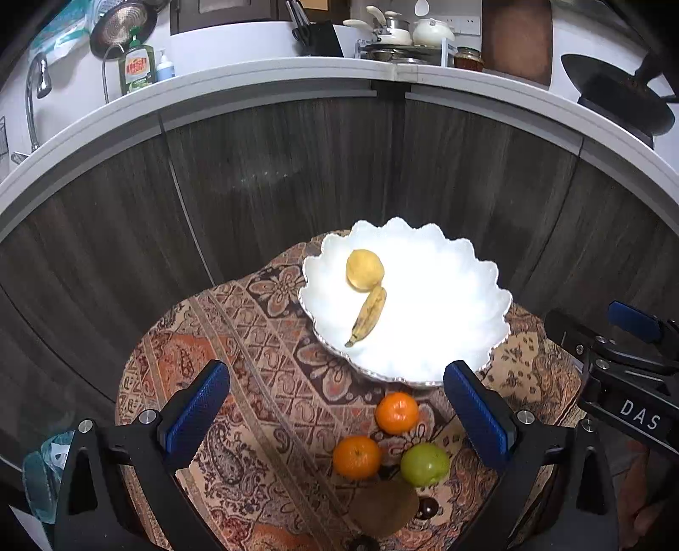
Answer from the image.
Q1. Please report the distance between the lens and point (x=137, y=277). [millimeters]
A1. roughly 350 mm

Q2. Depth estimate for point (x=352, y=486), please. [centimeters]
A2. roughly 20.9 cm

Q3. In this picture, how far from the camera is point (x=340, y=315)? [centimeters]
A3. roughly 35.2 cm

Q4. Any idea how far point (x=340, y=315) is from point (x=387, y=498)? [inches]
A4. roughly 9.3 in

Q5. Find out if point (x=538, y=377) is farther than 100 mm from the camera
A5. yes

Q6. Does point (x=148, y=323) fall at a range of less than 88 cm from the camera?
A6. yes

